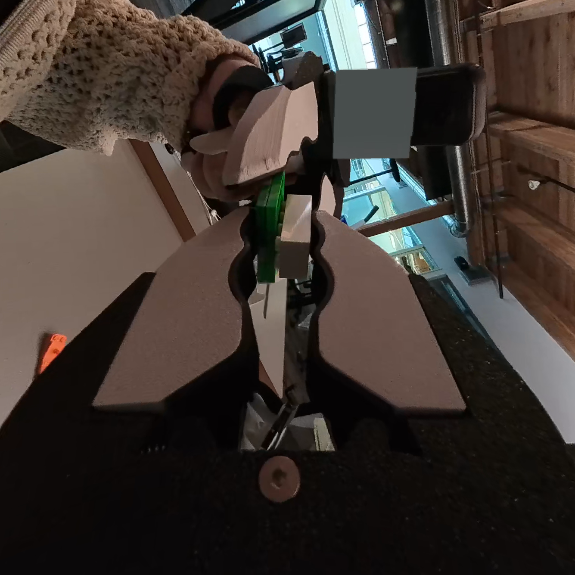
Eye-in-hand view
What's the camera depth reading for the small white brick at pixel <295, 243>?
[A] 2.2 in [B] 4.3 in [C] 8.5 in [D] 1.1 in
[B] 4.3 in

Compute the depth of the green plate at pixel <265, 243> in camera coordinates.
[A] 2.3 in [B] 3.3 in [C] 4.8 in [D] 6.9 in
[C] 4.8 in

How far into the scene is the spot at <248, 187>, counting from the camera?
[A] 8.1 in [B] 2.6 in [C] 14.4 in [D] 4.6 in
[A] 8.1 in

Find the depth of the spot at <131, 34>.
[A] 2.0 in [B] 8.2 in [C] 16.5 in [D] 4.1 in
[B] 8.2 in

Guess how far the spot at <321, 78> is from the lens.
[A] 60.2 in [B] 14.3 in [C] 29.3 in [D] 6.9 in
[D] 6.9 in

